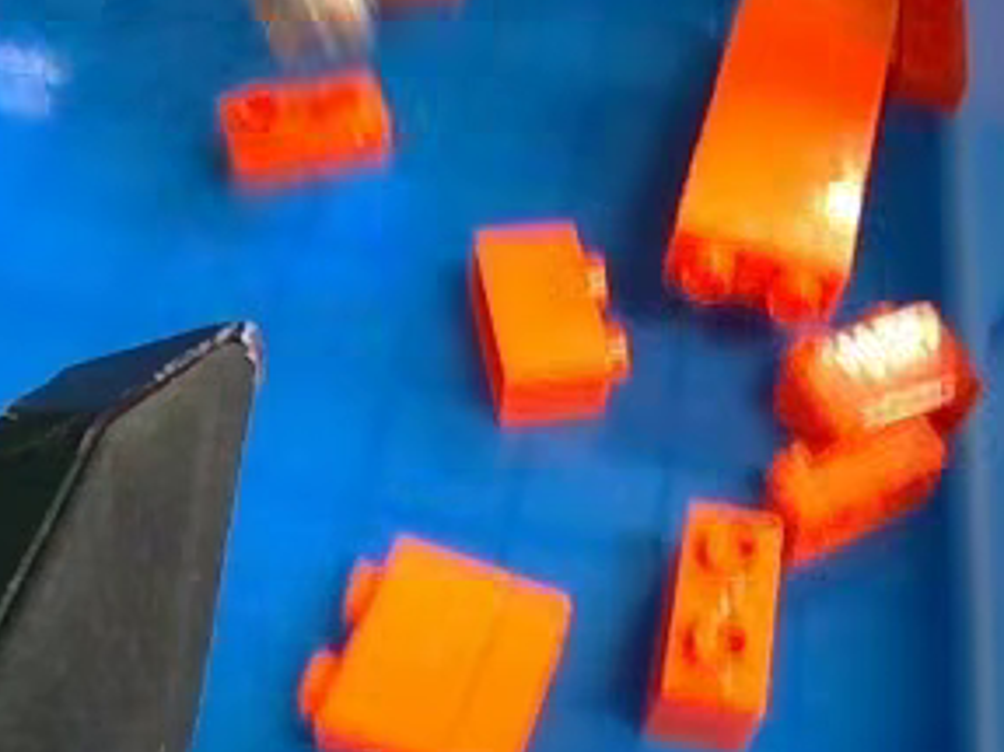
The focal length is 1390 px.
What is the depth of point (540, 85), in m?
0.28
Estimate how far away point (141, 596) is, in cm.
7.9
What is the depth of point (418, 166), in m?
0.26
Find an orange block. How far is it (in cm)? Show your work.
Location: (781, 162)
Endpoints: (709, 121), (868, 164)
Span in pixels = sqrt((868 - 709)**2 + (164 - 121)**2) = 165 px
Real span ~ 2.9 cm
Depth = focal length * real span / span in pixels = 1390 * 2.9 / 165 = 24.4 cm
